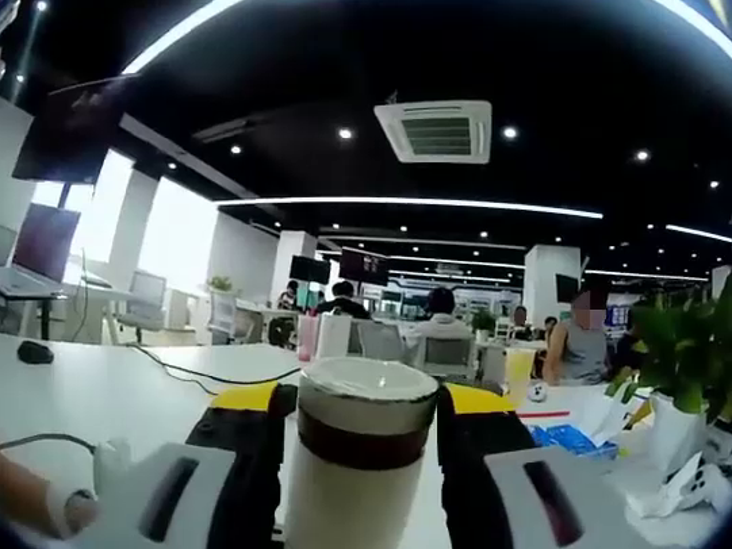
Prompt: What depth would a depth sensor at the camera report for pixel (382,265)?
Response: 335 centimetres

Prompt: Distance from camera to pixel (556,430): does it exceed 17 centimetres?
Response: yes

Prompt: In this picture, how far from the camera is pixel (122,336)?
Response: 209 centimetres

Prompt: Along the viewing direction, how far away is pixel (499,131)?
Response: 246 centimetres

Prompt: distance from pixel (499,131) to pixel (122,208)?
Response: 546 centimetres

Prompt: distance camera pixel (374,273)
Response: 330 centimetres

